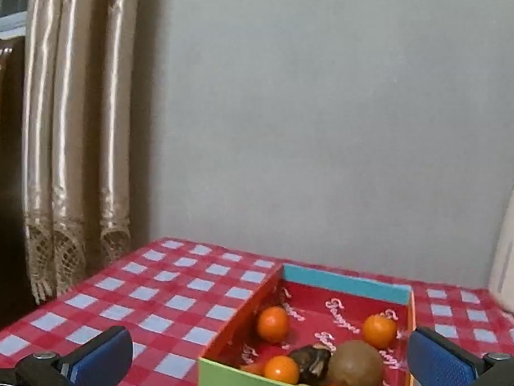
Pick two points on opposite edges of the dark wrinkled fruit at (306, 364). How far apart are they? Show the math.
Physical size ≈ 3.0 cm
Opposite edges: (294, 361), (327, 369)
Apparent size = √((327 - 294)² + (369 - 361)²) = 34 px
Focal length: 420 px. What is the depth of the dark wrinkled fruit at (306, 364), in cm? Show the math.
Distance = focal length · physical size / apparent size = 420 · 3.0 / 34 = 37.1 cm
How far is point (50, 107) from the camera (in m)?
0.63
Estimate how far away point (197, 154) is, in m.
0.74
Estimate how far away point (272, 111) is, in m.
0.69
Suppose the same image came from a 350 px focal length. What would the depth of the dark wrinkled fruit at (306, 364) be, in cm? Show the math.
Distance = focal length · physical size / apparent size = 350 · 3.0 / 34 = 30.9 cm
